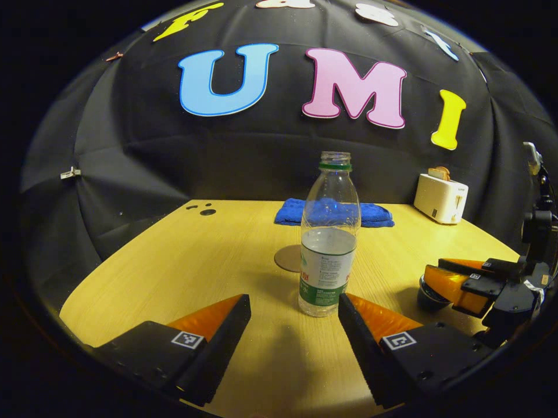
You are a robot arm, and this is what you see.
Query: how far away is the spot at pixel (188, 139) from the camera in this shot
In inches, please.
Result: That's 20.0 inches.
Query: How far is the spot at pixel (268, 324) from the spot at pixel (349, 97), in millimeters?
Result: ~632 millimeters
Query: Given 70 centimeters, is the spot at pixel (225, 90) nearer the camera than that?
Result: Yes.
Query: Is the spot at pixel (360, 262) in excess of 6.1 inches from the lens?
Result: Yes.
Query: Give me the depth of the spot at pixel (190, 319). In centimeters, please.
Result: I'd estimate 9.7 centimeters.
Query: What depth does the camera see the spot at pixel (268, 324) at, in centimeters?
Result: 19.8 centimeters.
